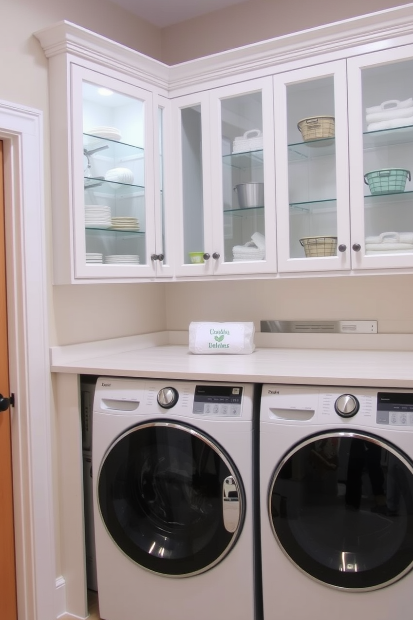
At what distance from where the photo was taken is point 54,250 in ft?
7.77

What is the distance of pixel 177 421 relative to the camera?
2161mm

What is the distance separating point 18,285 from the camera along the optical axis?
225cm

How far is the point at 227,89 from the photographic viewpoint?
8.51 ft

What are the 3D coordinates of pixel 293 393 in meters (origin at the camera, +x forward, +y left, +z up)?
(2.04, -0.30, -0.29)

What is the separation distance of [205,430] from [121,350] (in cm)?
84

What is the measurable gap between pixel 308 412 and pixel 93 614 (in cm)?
125

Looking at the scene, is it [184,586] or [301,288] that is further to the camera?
[301,288]

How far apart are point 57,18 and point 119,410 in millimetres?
1649

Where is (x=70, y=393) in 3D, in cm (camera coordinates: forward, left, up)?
(238, 55, -34)

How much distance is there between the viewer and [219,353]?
8.66 ft

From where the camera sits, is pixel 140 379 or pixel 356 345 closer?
pixel 140 379

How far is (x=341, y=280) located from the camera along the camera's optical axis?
270 centimetres

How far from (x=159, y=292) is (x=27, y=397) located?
3.61 feet

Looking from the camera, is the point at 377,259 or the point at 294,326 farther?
the point at 294,326

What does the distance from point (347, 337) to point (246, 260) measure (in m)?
0.58

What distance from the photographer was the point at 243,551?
6.83 ft

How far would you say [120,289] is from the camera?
2.86 meters

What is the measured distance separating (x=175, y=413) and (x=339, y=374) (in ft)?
2.00

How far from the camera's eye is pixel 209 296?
121 inches

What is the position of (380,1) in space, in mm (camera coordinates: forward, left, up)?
(2564, -747, 1326)
